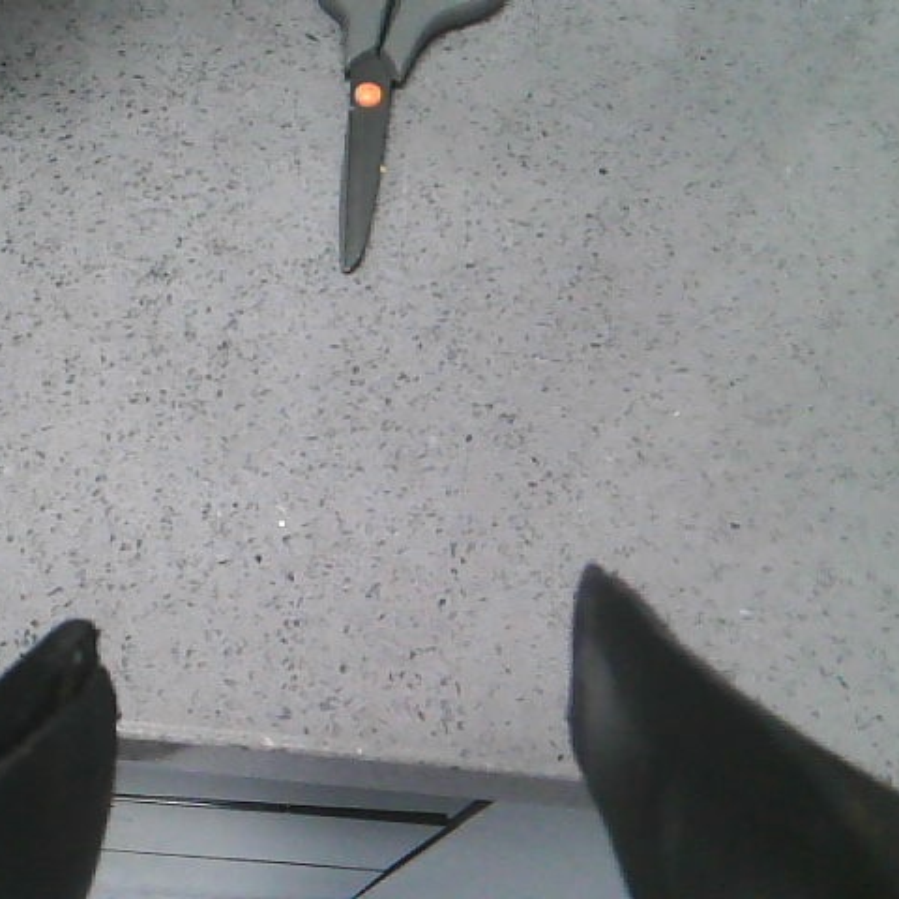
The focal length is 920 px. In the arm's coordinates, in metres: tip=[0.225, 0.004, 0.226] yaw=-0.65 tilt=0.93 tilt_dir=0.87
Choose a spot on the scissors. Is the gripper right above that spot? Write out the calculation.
Scissors: pixel (386, 32)
Going straight down, the gripper lands at: (317, 842)
Error right in the picture: about 0.026 m
Error up in the picture: about 0.291 m
Picture right, in the arm's axes = (cos(yaw), sin(yaw)) = (cos(-0.65), sin(-0.65)) = (0.796, -0.605)
Picture up, in the arm's axes = (-sin(yaw), cos(yaw)) = (0.605, 0.796)
Move = error right * picture right + error up * picture up = 0.026 * (0.796, -0.605) + 0.291 * (0.605, 0.796) = (0.197, 0.216) m
Goal = tip + move = (0.225, 0.004) + (0.197, 0.216) = (0.422, 0.220) m
Distance to move = sqrt(0.197^2 + 0.216^2) = 0.292 m
Lined up (within 0.02 m)? 0.292 >= 0.02, so no
